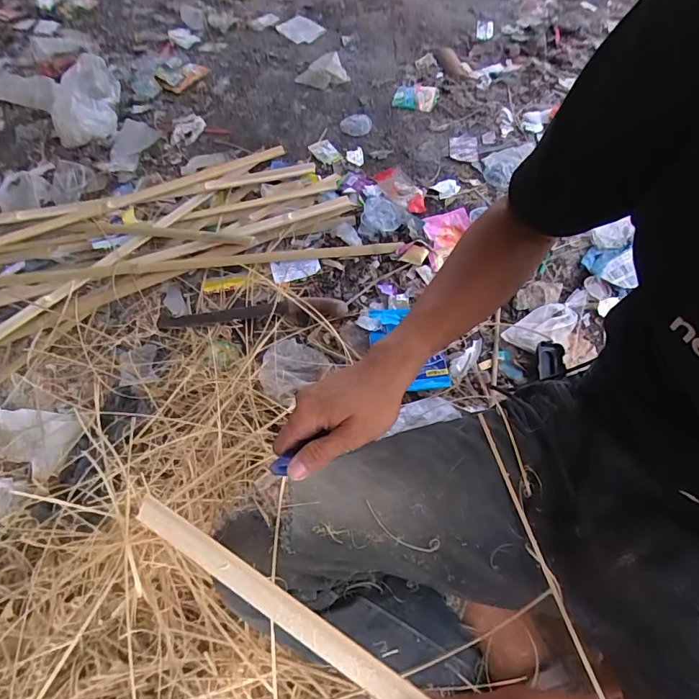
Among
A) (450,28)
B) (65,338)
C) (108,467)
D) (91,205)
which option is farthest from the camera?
(450,28)

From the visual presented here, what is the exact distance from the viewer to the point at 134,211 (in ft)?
3.476

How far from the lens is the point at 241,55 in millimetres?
1282

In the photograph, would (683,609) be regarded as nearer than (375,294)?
Yes

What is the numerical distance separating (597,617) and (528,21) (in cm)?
167.6

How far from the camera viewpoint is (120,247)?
0.985 metres

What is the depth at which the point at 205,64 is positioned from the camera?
4.148ft

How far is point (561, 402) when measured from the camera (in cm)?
46.1

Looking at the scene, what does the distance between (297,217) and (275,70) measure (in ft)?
1.947

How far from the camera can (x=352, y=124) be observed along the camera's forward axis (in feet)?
3.758

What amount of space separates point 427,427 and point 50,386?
2.443ft

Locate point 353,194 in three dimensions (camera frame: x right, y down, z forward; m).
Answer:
(0.011, -0.373, 1.013)

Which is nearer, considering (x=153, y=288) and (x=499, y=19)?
(x=153, y=288)

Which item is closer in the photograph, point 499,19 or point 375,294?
point 375,294

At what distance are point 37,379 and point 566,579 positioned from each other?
94.4 centimetres

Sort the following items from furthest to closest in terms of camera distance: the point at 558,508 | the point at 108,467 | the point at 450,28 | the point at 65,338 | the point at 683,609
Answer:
the point at 450,28 > the point at 65,338 > the point at 108,467 > the point at 558,508 > the point at 683,609

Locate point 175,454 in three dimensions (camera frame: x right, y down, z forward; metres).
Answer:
(-0.266, 0.161, 0.653)

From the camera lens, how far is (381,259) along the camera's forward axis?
93.7 centimetres

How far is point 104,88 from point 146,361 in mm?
904

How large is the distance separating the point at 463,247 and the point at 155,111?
1.156m

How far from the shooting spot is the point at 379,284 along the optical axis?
35.55 inches

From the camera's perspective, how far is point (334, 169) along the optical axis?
1.063m

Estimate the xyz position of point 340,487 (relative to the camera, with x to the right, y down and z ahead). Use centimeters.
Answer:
(-0.9, 14.5, 44.4)
